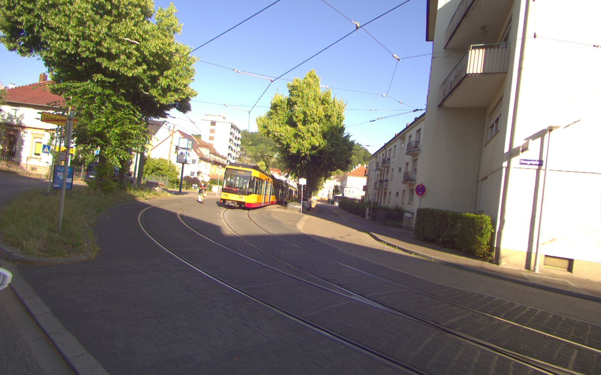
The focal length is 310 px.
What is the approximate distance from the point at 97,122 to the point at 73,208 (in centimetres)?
777

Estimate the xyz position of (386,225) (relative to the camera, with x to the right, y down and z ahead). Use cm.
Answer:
(667, 224, 2444)

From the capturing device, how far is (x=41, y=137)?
32910 millimetres

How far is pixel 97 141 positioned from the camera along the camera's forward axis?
15.0 m

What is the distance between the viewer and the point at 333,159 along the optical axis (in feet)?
97.4

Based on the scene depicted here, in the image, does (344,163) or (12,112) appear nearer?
(344,163)

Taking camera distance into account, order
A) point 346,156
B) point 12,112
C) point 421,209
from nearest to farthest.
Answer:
1. point 421,209
2. point 346,156
3. point 12,112

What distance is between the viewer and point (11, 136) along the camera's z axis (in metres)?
34.0

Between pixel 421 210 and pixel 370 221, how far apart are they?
13.2m

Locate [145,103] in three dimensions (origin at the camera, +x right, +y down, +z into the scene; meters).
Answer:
(-10.40, -5.91, 20.50)

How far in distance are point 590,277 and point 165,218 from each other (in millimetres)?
14746

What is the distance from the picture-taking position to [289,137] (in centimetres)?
2877

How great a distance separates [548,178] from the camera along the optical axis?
10162 mm

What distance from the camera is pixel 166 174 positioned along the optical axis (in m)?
49.9

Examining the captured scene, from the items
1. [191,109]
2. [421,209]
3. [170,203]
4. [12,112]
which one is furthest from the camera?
[12,112]

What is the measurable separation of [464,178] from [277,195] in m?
25.7

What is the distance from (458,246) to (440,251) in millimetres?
2200

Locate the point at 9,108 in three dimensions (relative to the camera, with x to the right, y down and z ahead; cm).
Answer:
(-3191, -919, 3369)

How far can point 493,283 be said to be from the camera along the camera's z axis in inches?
315

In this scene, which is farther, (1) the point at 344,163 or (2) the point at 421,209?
(1) the point at 344,163

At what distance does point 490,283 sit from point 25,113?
44.6 meters

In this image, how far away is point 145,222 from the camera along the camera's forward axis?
10.3 metres
